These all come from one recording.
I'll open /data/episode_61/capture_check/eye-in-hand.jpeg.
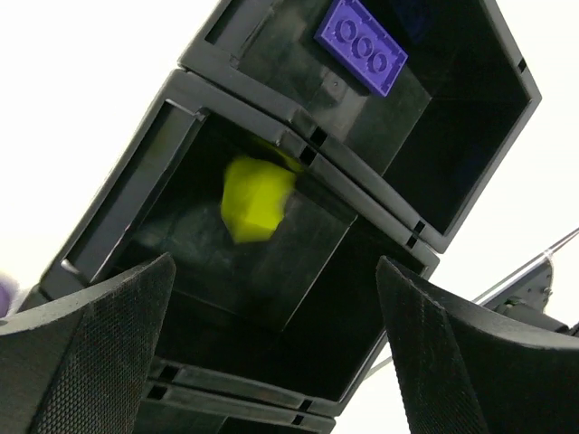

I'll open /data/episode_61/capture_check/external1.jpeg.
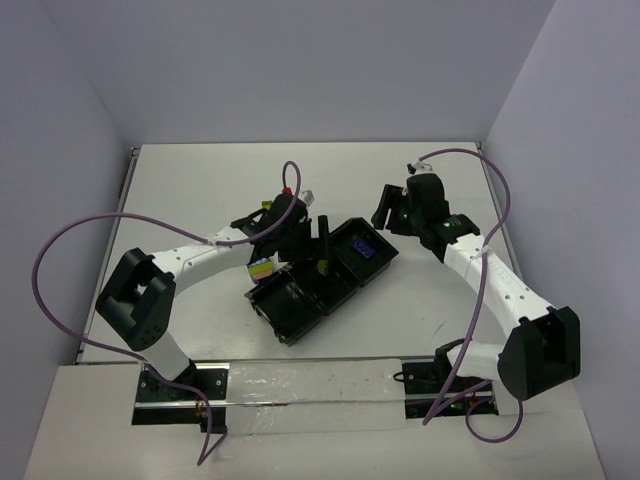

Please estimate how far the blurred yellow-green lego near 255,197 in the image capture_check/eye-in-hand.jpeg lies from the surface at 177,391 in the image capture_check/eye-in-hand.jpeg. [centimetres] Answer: ~9.6 cm
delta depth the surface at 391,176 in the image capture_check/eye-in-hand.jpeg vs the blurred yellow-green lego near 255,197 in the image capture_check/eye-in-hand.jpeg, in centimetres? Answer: Approximately 9.0 cm.
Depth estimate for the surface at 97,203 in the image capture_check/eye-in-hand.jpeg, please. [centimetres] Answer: Somewhere near 16.0 cm.
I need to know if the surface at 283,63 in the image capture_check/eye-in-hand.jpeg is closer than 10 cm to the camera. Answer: No.
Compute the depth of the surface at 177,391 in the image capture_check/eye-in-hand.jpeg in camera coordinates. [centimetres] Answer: Around 15.6 cm.
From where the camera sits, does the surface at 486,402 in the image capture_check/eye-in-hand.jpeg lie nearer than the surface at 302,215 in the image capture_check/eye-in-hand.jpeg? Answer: Yes.
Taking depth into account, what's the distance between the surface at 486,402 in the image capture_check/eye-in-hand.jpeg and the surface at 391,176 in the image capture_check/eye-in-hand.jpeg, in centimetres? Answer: The distance is about 21.5 cm.
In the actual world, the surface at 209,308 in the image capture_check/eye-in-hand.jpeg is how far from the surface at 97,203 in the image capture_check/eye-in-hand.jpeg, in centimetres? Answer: Just about 10.3 cm.
